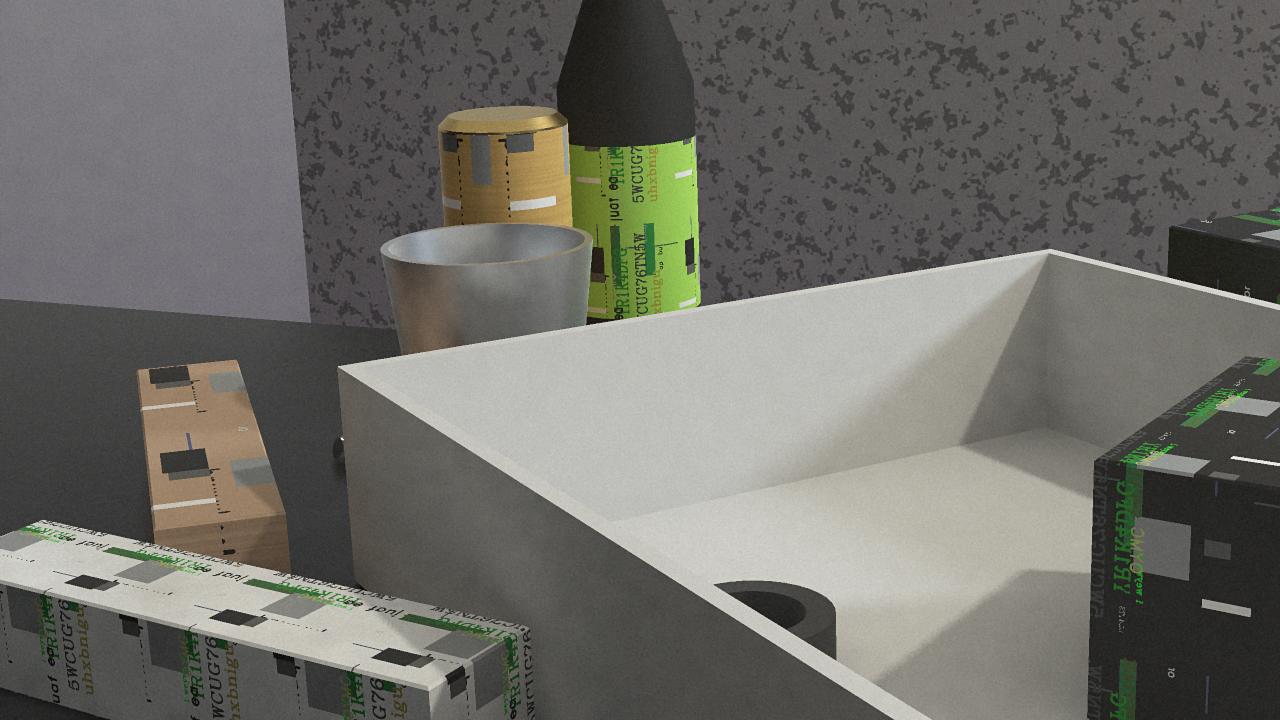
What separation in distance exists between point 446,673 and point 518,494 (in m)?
0.052

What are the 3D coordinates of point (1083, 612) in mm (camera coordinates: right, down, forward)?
(137, 78, 580)

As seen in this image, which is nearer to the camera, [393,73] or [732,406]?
[732,406]

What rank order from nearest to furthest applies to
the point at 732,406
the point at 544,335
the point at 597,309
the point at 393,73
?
1. the point at 544,335
2. the point at 732,406
3. the point at 597,309
4. the point at 393,73

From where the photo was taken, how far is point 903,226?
4.020ft

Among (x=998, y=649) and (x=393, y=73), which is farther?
(x=393, y=73)

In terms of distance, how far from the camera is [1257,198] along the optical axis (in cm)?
113.0

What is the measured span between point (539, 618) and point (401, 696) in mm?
45

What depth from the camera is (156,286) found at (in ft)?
11.611

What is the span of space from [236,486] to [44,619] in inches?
3.68

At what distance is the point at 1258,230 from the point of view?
2.531 feet

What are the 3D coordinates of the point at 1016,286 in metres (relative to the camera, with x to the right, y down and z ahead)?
(0.148, -0.029, 0.741)

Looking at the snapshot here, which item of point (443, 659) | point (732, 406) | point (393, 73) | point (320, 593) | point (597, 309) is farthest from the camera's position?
point (393, 73)

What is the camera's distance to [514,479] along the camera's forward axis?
0.499 m

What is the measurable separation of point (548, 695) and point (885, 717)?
0.163 meters

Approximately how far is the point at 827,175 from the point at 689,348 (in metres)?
0.585

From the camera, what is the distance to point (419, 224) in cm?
137.7

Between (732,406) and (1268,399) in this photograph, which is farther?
(732,406)

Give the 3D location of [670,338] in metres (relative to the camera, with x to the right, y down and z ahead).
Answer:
(0.011, -0.008, 0.670)

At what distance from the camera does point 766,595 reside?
556mm

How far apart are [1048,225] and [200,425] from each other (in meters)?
0.657

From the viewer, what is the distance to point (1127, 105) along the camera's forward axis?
3.764 ft

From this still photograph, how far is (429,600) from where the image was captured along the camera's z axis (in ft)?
1.883
